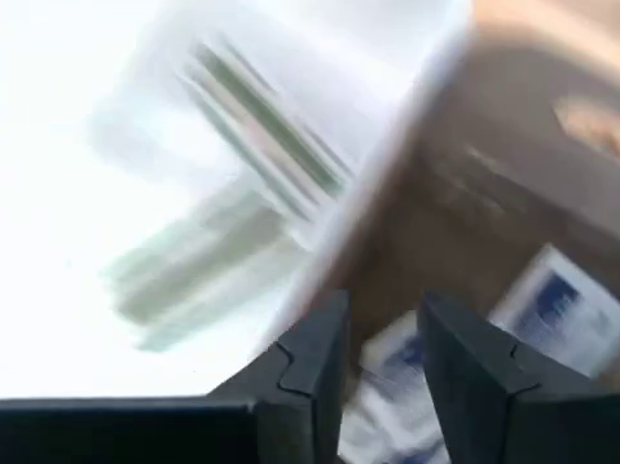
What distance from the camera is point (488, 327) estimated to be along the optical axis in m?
0.078

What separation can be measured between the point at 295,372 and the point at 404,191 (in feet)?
0.463

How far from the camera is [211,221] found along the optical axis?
0.193 meters

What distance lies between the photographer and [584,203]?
0.183m

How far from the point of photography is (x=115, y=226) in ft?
0.654

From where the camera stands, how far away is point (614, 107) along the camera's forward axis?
0.184 meters

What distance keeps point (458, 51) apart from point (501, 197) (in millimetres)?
72

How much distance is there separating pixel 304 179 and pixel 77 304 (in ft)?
0.391

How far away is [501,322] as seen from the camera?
18.3 centimetres

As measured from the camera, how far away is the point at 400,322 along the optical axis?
186 mm

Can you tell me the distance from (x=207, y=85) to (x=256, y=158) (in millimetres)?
41

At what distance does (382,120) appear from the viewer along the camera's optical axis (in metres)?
0.190

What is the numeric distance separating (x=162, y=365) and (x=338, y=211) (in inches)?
4.17

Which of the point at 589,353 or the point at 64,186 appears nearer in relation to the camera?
the point at 589,353

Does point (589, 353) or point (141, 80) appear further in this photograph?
point (141, 80)

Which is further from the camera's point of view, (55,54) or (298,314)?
(55,54)

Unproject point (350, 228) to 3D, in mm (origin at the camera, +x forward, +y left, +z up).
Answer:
(190, -19, 2)

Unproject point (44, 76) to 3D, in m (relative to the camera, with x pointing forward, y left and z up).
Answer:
(0.210, 0.126, 0.074)

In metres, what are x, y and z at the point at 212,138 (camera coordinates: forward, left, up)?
(0.197, 0.044, 0.043)

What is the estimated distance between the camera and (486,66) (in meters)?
0.191

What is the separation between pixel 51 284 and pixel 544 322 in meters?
0.227
